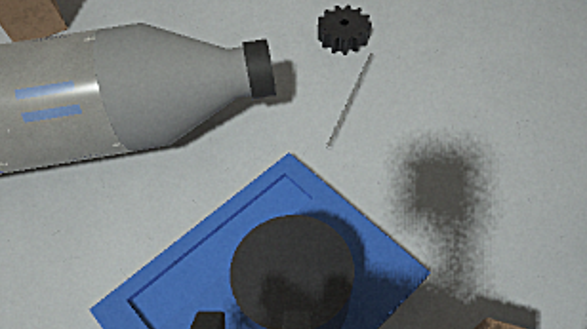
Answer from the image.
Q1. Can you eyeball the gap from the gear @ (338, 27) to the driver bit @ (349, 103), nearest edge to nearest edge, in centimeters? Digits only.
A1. 0.7

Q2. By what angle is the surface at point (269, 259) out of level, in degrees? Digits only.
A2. 0

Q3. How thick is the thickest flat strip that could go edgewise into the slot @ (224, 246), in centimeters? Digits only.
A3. 2.1

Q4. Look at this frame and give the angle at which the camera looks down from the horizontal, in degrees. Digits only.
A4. 56

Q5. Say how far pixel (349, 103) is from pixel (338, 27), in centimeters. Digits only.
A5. 5.8

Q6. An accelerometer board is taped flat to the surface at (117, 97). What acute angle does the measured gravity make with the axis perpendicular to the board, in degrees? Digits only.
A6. 51

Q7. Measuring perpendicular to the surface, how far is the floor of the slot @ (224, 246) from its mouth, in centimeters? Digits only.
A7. 0.4

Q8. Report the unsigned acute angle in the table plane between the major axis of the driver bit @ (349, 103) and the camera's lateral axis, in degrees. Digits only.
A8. 67

